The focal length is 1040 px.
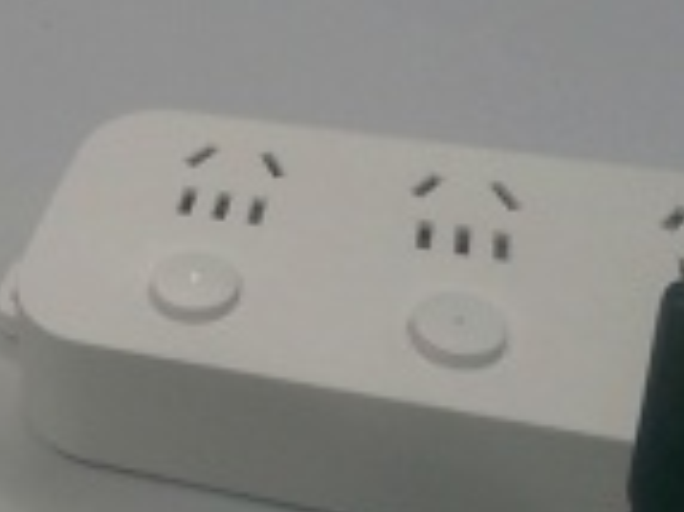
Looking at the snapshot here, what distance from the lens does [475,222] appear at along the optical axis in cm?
19.0

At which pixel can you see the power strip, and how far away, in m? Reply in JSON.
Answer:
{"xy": [499, 322], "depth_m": 0.170}

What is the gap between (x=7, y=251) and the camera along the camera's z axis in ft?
0.710

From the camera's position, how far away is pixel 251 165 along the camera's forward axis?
0.196 m

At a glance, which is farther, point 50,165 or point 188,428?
point 50,165

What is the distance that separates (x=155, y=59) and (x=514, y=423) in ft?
0.530

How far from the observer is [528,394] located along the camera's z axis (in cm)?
16.2

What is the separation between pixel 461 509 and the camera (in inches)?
6.74

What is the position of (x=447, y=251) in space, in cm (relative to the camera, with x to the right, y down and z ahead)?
(1.6, -0.1, 18.4)

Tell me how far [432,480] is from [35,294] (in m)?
0.069

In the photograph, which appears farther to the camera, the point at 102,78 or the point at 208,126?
the point at 102,78

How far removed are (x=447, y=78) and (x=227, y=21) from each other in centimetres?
6.4

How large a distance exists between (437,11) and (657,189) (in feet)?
0.406

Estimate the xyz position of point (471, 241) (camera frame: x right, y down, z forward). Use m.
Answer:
(0.021, -0.002, 0.188)

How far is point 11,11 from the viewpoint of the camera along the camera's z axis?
29.3 cm

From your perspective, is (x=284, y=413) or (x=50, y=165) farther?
(x=50, y=165)

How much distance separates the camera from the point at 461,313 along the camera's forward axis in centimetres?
17.0

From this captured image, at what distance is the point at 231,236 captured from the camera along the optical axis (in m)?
0.180
